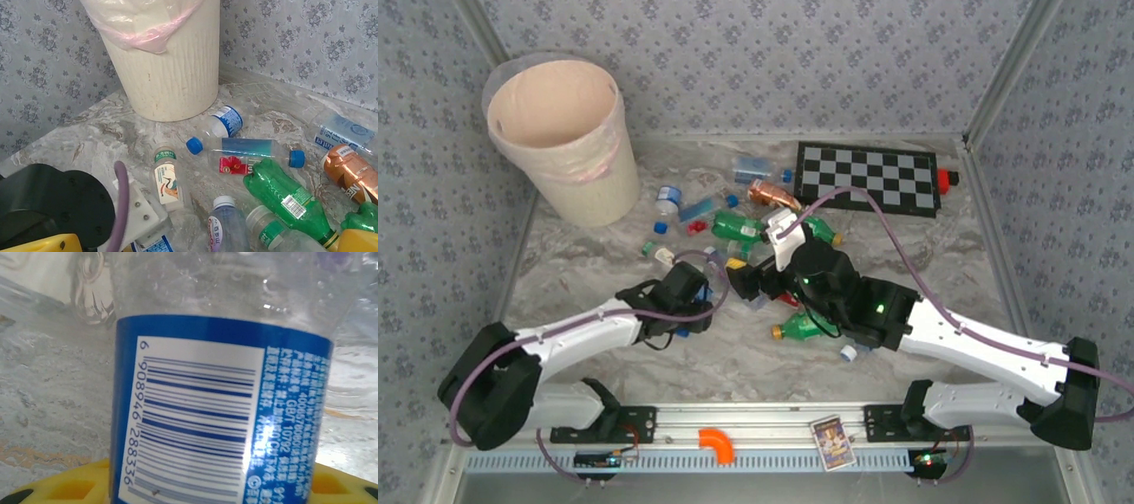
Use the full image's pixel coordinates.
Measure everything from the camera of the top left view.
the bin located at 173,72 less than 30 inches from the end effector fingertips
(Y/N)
Y

